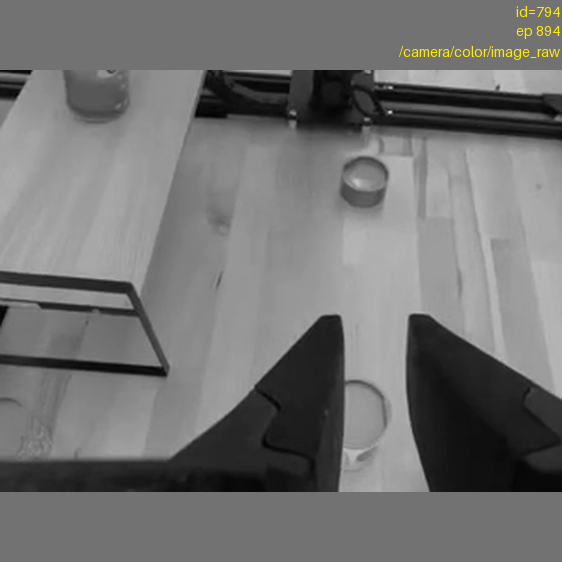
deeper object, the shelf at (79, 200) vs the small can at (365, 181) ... small can
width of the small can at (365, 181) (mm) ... 62
